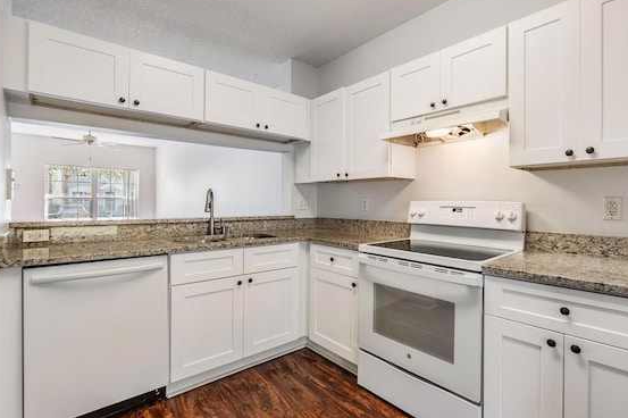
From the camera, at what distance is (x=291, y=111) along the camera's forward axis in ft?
9.35

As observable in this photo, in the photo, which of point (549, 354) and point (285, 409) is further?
point (285, 409)

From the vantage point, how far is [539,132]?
1.56 metres

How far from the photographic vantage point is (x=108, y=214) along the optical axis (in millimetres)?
7433

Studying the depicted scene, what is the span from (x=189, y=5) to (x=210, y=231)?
5.52 ft

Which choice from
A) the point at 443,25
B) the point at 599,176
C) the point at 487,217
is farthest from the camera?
the point at 443,25

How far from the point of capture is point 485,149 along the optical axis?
2034mm

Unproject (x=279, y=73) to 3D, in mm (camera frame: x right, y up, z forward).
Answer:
(-360, 1478, 3523)

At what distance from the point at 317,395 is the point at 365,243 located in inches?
38.1

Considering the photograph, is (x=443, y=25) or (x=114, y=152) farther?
(x=114, y=152)

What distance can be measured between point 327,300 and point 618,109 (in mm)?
1948

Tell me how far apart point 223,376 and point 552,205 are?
7.56ft

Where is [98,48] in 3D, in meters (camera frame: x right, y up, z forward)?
(-1.26, 0.94, 1.96)

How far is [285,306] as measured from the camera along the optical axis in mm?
2464

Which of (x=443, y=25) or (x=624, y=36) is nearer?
(x=624, y=36)

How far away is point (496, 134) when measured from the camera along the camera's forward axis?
6.48 feet

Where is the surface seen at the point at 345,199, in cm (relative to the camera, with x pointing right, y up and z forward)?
(31, 9, 308)

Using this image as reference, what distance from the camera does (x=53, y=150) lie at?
6799 mm

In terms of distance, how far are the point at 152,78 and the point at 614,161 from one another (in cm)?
264

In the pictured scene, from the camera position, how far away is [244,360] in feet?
7.56

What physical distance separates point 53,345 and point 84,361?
165mm

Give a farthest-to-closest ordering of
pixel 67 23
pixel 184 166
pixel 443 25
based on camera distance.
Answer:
1. pixel 184 166
2. pixel 67 23
3. pixel 443 25

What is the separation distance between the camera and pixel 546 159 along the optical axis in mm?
1546
